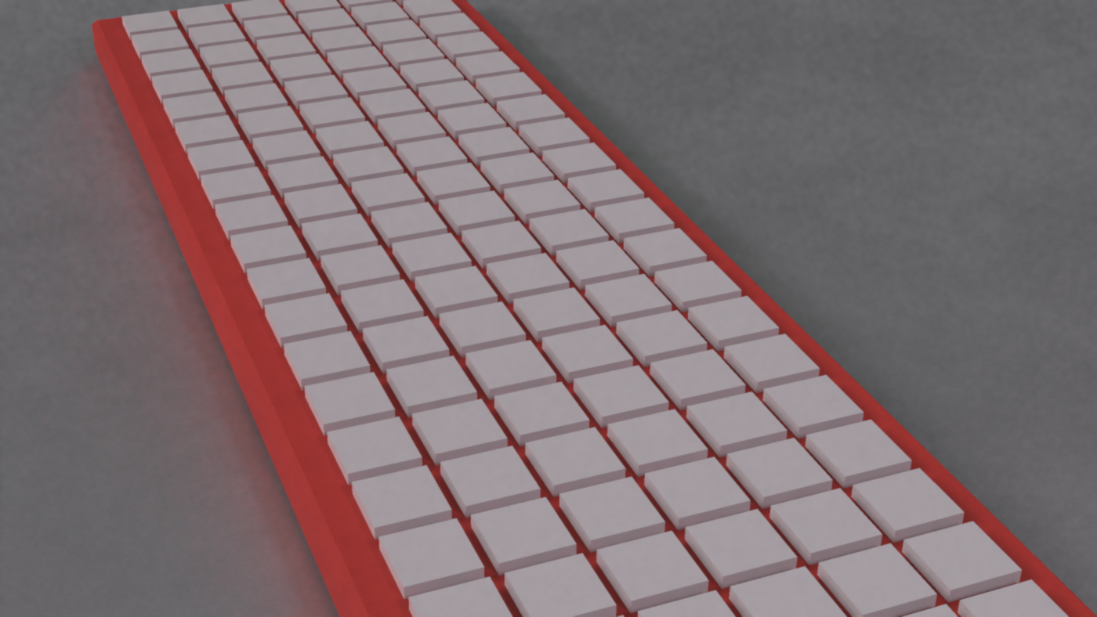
1. Measured from the camera, is the keyboard at pixel (520, 343) farther than point (988, 588)? Return a boolean.
True
2. Depth to point (325, 35), please. In mm, please.
544
3. Point (595, 106) vs point (757, 244): is the first one nearer the camera? Return a boolean.
False
4. Estimate the distance from the camera to point (408, 370). In mm, please.
367
5. does point (695, 132) sit further than 1100 mm away from the lens
Return a boolean.
False
6. Give the depth of point (193, 27) relative to the camera. In mm, please.
549
